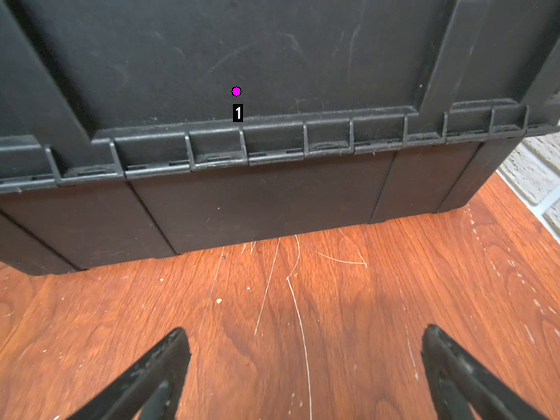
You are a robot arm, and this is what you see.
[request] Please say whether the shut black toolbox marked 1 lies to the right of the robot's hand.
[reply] no
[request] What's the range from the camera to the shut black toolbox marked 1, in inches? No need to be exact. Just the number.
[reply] 4
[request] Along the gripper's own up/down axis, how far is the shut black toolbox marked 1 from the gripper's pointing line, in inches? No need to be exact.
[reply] up 3
